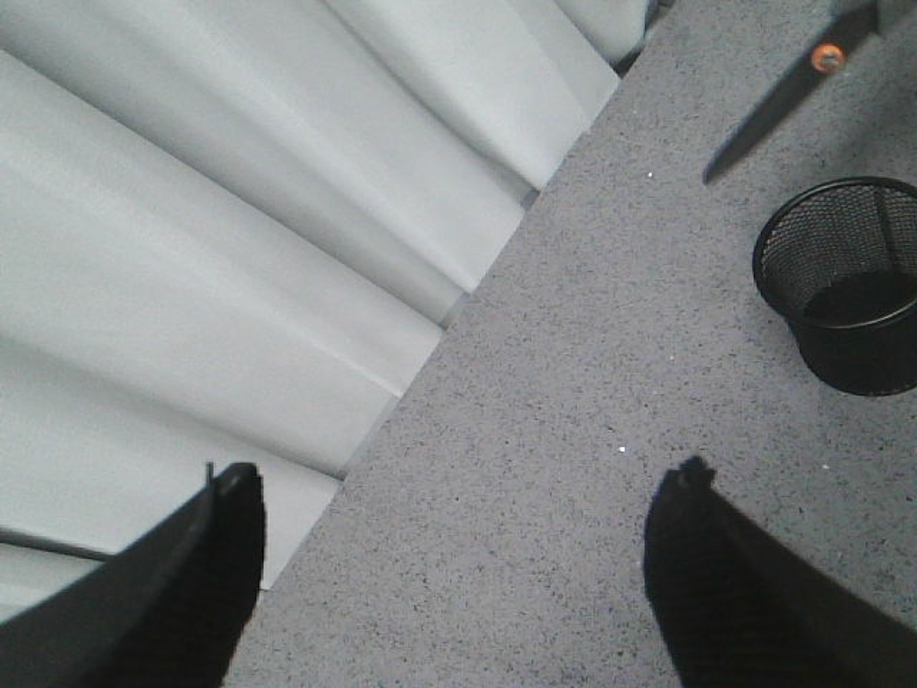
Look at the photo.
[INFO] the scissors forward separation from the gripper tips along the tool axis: 0.206 metres
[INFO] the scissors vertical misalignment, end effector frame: 0.067 metres up
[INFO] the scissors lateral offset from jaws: 0.149 metres right
